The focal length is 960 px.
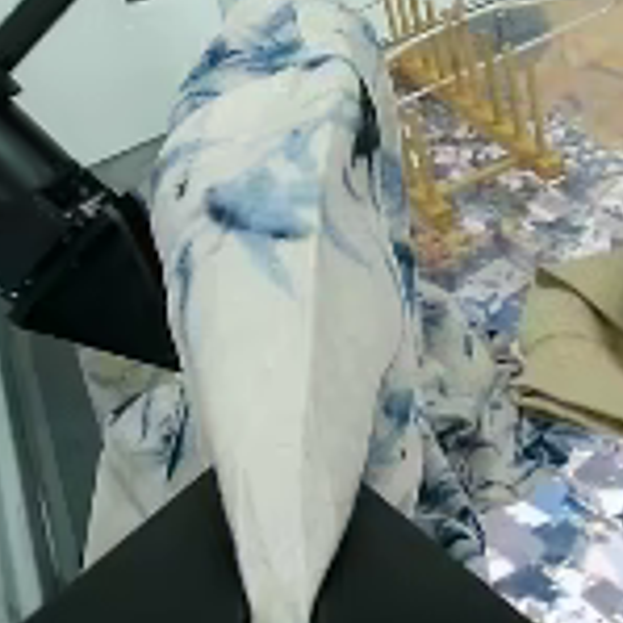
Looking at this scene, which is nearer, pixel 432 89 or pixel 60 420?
pixel 60 420

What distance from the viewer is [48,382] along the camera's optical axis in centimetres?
82.8

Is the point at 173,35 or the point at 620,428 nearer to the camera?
the point at 620,428

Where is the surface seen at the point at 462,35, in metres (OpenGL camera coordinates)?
(0.167, 0.307, -1.092)

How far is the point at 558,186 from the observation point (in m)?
0.859

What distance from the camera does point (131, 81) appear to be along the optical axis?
115.1cm

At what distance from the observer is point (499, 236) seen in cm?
82.0

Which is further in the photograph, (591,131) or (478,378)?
(591,131)

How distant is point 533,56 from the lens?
1.072m

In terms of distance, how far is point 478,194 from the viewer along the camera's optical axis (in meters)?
0.884

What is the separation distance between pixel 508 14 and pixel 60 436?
2.477 ft

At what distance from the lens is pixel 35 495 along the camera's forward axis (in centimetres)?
71.1

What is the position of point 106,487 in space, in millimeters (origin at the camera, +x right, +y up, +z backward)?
(-130, -111, -600)

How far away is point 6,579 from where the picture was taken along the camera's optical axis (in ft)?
2.124

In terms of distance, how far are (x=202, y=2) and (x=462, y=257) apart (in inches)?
20.17

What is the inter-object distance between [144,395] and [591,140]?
490 millimetres

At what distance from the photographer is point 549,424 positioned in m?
0.630

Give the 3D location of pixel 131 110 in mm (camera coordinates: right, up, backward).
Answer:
(-218, 243, -1168)

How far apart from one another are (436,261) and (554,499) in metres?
0.288

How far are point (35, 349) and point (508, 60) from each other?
563mm

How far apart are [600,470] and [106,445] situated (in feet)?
1.020
